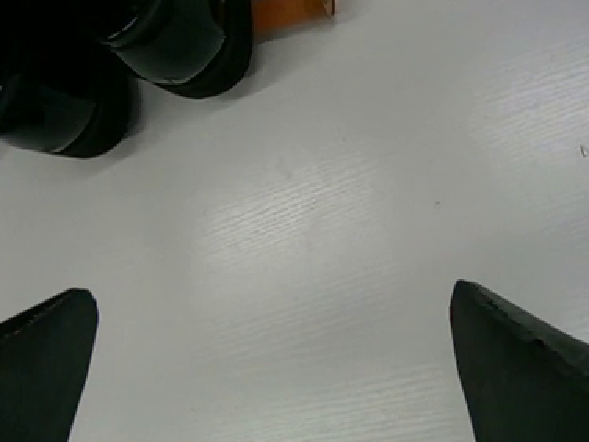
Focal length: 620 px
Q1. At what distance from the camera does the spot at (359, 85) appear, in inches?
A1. 16.2 inches

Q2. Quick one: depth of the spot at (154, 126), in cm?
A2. 46.2 centimeters

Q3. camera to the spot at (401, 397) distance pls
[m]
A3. 0.414 meters

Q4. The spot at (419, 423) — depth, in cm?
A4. 41.1 centimeters

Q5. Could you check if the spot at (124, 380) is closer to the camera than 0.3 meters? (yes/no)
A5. no

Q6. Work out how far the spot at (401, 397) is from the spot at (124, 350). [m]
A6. 0.216 meters

